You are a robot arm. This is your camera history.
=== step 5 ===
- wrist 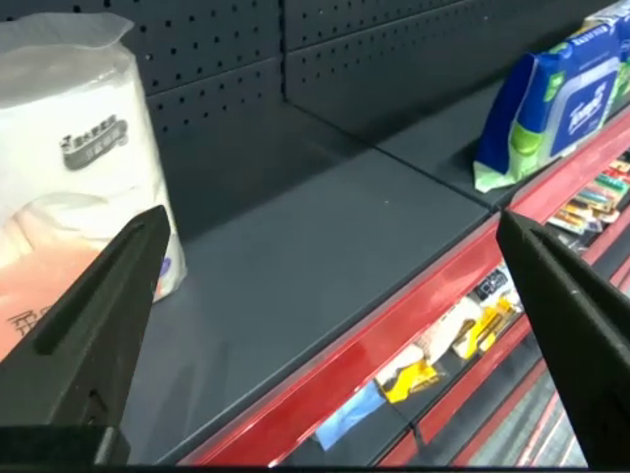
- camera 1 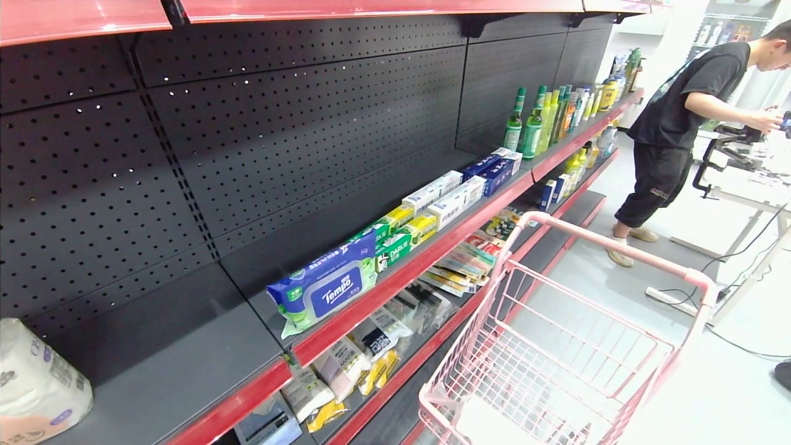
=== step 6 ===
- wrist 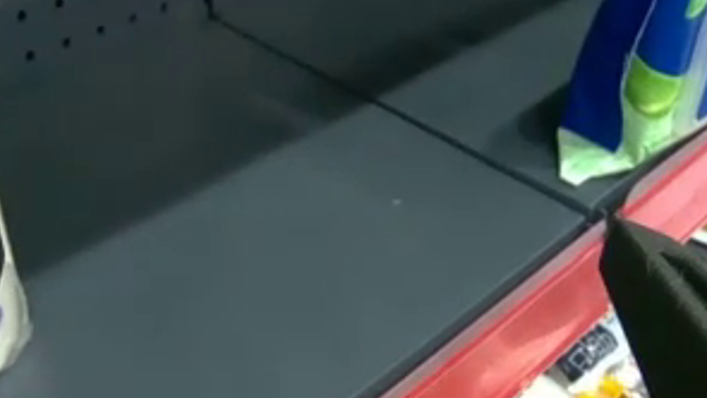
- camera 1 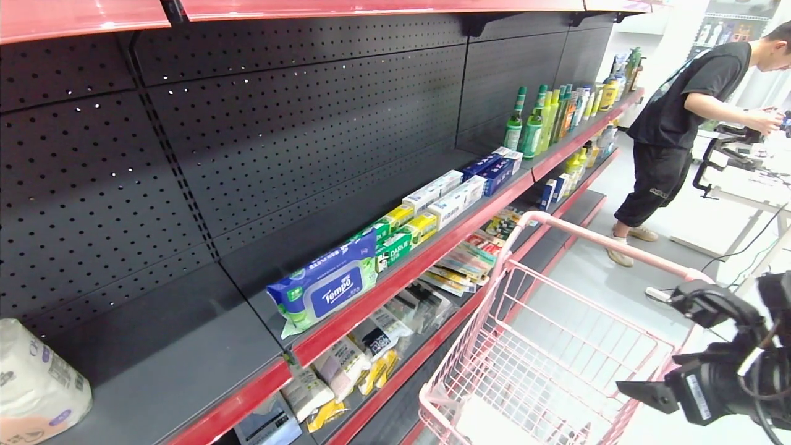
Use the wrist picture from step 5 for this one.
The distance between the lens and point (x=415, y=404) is 68.5 cm.
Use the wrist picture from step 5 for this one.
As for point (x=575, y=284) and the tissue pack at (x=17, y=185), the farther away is the tissue pack at (x=17, y=185).
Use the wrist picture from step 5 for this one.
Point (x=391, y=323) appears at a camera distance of 31.0 cm.
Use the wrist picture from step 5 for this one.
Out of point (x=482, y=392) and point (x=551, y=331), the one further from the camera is point (x=482, y=392).
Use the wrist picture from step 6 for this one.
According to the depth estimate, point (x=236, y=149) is 41.8 cm from the camera.
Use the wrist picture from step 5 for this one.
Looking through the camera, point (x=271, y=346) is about 27.4 cm away.
